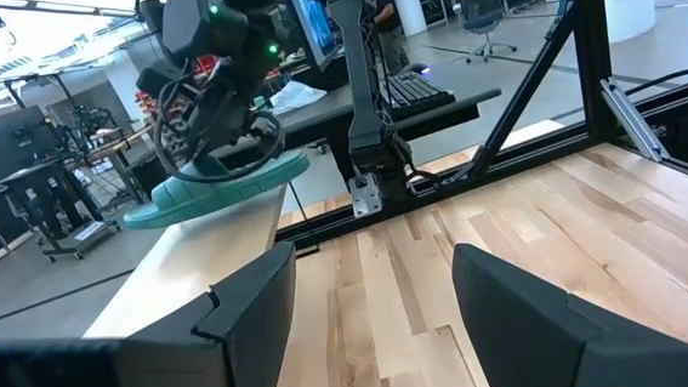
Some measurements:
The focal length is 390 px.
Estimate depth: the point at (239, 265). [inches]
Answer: 16.7
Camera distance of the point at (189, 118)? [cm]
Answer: 43.7
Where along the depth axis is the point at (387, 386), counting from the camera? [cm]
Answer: 40.1
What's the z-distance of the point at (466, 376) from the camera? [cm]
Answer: 38.0
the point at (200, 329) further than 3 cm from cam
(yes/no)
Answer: Yes.
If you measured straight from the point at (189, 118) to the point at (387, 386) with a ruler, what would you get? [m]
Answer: 0.357
